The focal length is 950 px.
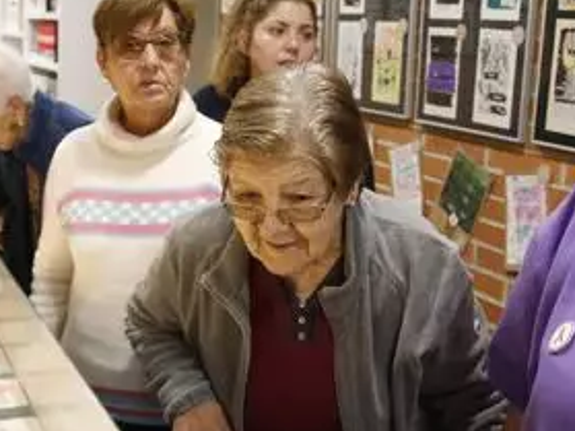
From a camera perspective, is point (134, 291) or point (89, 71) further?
point (89, 71)

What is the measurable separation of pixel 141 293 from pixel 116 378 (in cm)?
28

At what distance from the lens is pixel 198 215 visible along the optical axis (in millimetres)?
1541

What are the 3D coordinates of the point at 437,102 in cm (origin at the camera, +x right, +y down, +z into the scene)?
(44, -33, 288)

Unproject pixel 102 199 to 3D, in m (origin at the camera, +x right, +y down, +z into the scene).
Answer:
(-0.37, -0.03, 1.86)

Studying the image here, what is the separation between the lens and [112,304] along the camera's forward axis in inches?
72.0

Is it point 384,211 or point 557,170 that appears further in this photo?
point 557,170

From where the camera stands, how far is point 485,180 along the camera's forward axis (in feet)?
8.81

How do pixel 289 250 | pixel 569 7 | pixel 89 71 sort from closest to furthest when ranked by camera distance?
1. pixel 289 250
2. pixel 569 7
3. pixel 89 71

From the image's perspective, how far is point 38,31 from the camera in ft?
22.9

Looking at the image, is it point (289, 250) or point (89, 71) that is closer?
point (289, 250)

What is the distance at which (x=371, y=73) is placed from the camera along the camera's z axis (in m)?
3.18

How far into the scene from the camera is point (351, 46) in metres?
3.29

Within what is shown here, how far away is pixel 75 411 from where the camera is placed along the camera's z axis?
1.45 m

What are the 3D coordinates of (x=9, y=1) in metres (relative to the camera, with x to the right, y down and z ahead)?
(-2.38, -1.83, 8.05)

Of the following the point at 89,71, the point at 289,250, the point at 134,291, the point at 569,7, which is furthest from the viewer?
the point at 89,71

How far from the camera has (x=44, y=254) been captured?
200 centimetres

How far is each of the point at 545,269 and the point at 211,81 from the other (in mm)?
1803

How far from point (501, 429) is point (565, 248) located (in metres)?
0.34

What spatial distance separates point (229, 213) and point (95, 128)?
22.0 inches

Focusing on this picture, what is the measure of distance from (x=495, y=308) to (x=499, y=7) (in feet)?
2.69

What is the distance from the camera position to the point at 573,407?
1065 mm

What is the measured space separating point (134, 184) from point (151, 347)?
1.35 ft
